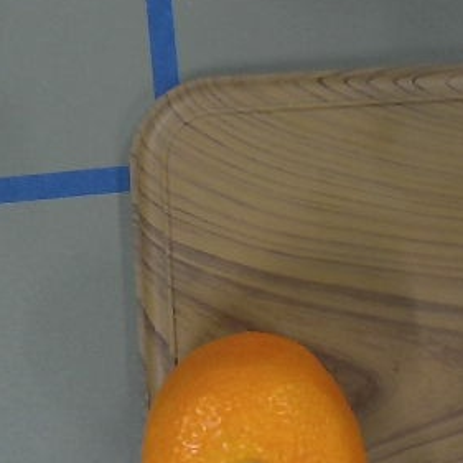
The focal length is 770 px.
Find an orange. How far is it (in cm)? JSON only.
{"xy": [251, 434], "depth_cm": 22.3}
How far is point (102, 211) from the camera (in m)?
0.288
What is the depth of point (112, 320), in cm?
28.6
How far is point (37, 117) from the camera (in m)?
0.291
